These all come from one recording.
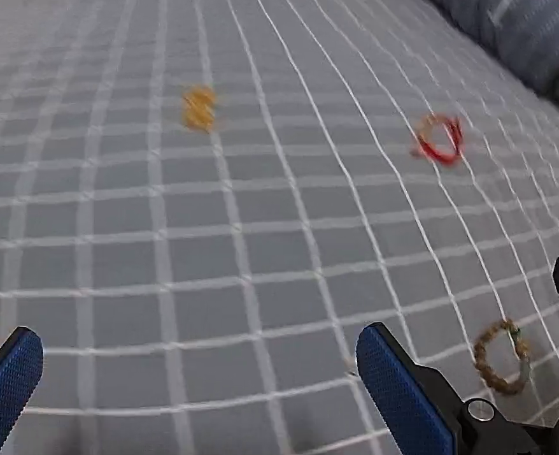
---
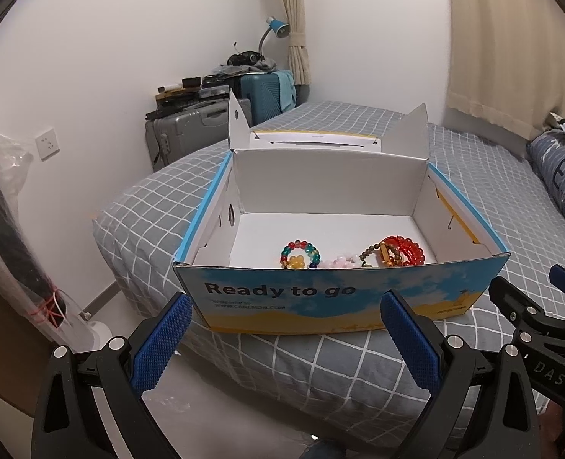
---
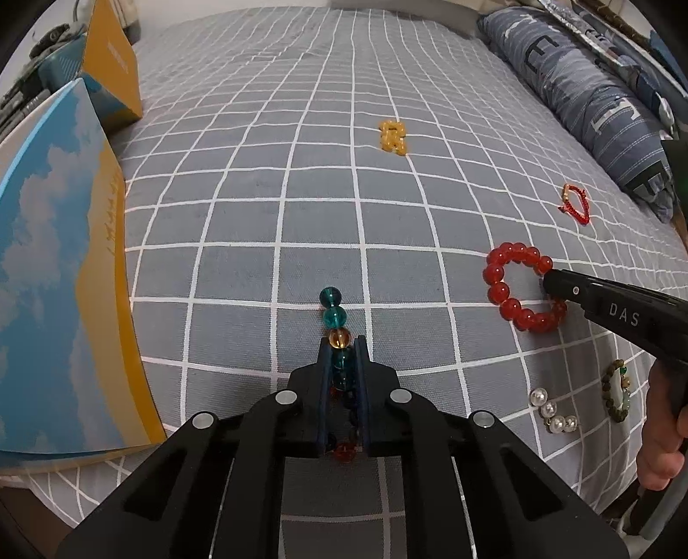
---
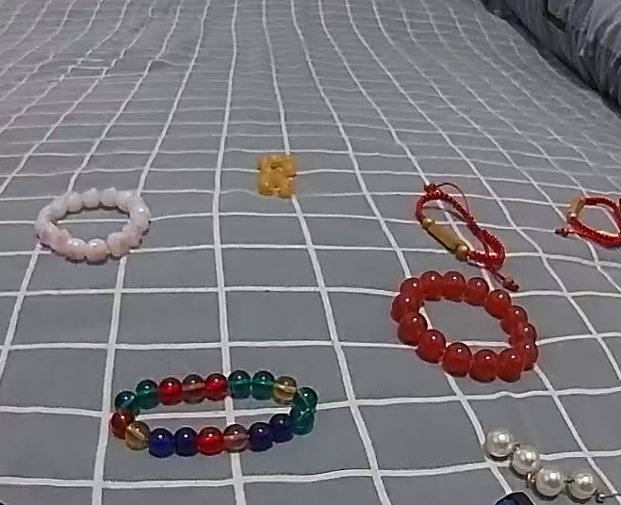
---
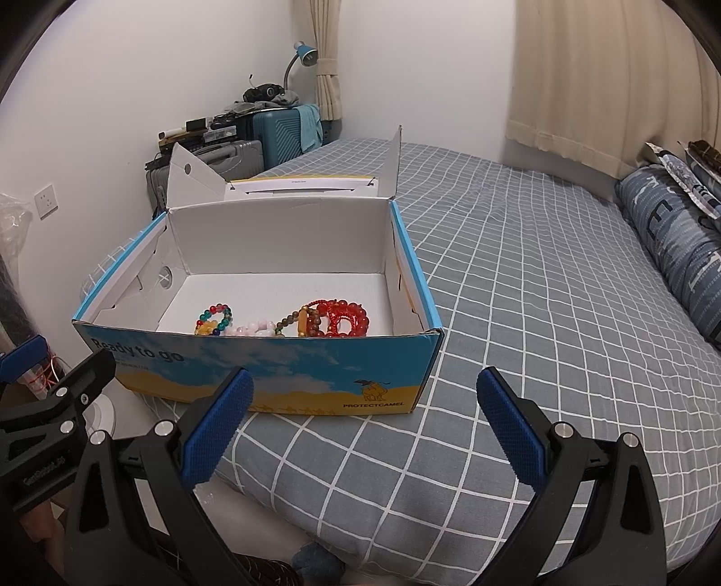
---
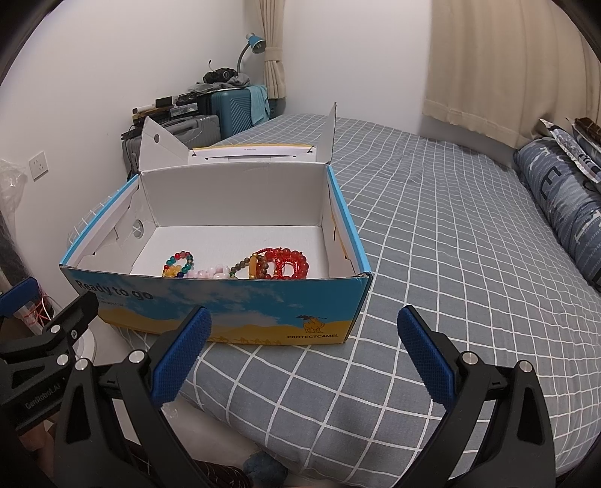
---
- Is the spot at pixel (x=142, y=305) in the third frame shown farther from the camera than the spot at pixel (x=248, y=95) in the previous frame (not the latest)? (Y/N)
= N.
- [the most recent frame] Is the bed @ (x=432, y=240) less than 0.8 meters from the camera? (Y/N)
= Y.
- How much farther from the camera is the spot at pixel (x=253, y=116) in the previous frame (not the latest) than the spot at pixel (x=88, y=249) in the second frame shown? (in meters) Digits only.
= 0.174
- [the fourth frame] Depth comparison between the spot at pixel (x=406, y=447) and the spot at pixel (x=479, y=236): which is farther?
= spot at pixel (x=479, y=236)
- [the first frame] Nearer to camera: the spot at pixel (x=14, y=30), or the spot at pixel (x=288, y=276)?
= spot at pixel (x=288, y=276)
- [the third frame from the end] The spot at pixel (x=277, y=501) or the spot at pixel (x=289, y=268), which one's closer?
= spot at pixel (x=277, y=501)
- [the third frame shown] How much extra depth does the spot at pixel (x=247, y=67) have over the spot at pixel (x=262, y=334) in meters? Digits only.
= 0.206
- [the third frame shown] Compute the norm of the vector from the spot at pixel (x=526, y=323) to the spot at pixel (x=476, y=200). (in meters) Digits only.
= 0.107
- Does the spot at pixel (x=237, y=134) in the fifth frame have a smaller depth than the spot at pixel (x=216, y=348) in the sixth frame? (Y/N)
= N.
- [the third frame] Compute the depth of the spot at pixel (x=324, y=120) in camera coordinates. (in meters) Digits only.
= 0.233
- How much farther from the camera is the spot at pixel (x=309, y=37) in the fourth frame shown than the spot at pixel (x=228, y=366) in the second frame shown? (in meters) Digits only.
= 0.500
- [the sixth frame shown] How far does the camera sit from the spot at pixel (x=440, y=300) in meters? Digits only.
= 0.285
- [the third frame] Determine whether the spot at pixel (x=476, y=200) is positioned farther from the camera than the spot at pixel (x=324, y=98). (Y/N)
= N.
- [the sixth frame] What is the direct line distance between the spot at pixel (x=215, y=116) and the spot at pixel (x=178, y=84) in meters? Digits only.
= 0.322
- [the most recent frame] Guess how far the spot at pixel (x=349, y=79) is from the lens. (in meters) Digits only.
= 1.038
